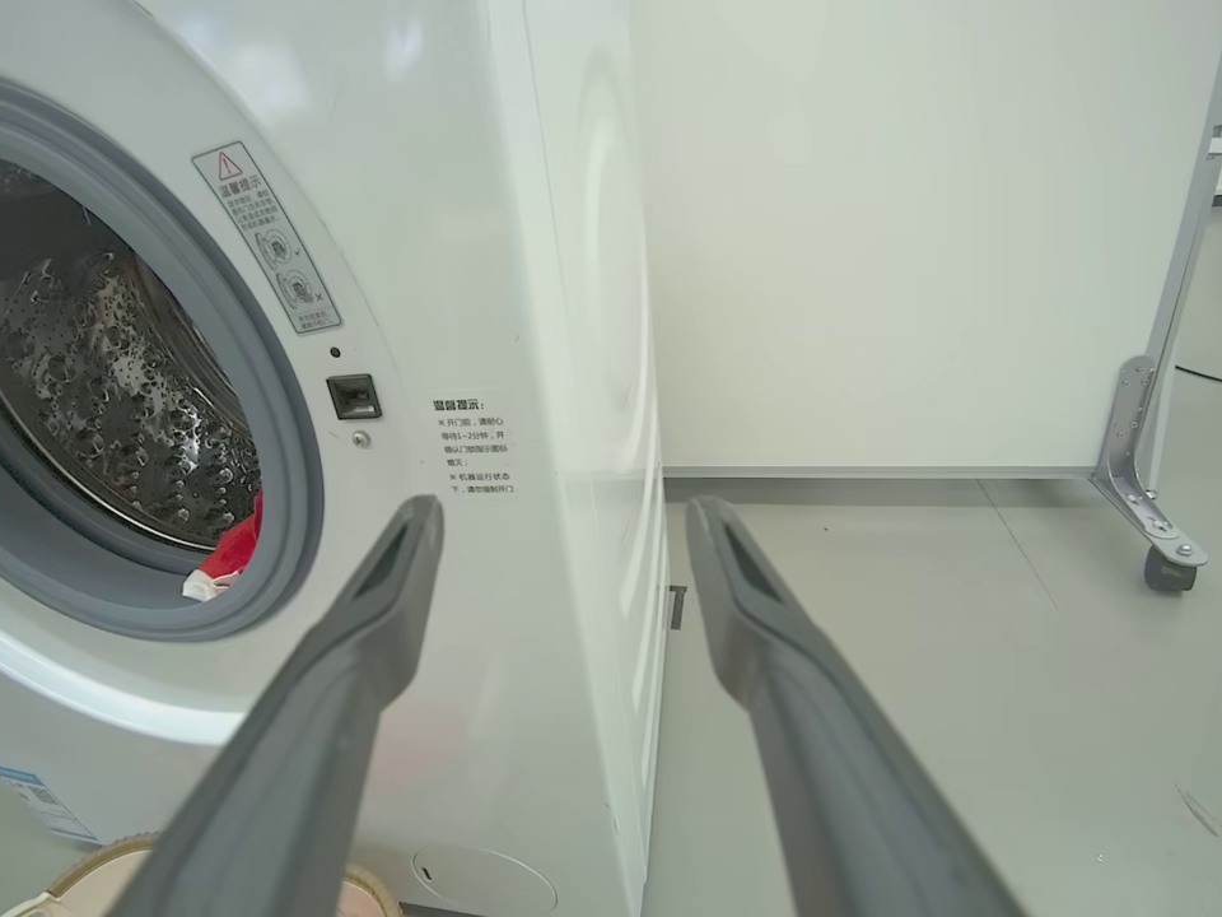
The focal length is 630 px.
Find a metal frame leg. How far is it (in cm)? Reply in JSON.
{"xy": [1176, 555], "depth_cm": 70.7}
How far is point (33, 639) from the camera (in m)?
0.473
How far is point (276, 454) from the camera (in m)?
0.320
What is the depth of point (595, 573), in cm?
34.4
